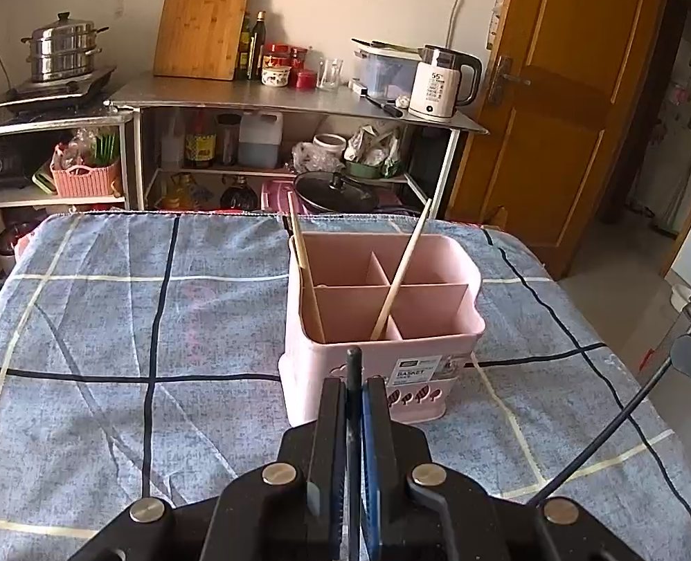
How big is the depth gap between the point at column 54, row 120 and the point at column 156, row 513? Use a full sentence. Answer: From the camera, the point at column 54, row 120 is more distant than the point at column 156, row 513 by 0.880 meters.
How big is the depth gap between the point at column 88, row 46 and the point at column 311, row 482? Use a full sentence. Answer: From the camera, the point at column 88, row 46 is more distant than the point at column 311, row 482 by 0.954 meters.
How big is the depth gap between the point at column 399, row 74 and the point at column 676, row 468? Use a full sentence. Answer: From the camera, the point at column 399, row 74 is more distant than the point at column 676, row 468 by 1.033 meters.
